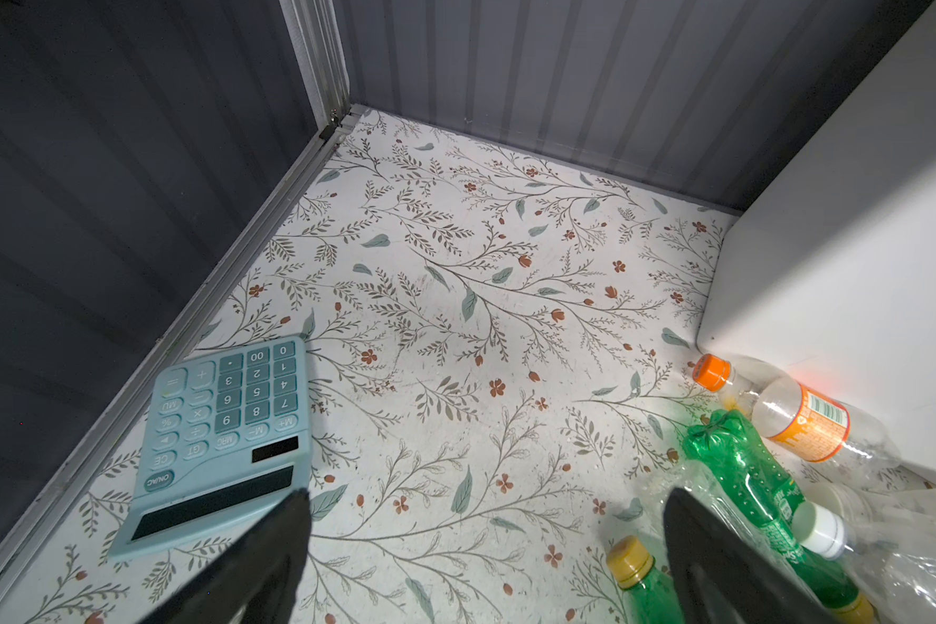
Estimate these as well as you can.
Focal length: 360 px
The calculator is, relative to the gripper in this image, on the left.
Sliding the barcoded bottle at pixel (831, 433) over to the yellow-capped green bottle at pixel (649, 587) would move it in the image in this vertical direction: down.
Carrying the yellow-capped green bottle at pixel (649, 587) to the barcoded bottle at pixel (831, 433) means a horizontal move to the right in the frame.
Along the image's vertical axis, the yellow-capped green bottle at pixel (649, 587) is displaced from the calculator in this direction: down.
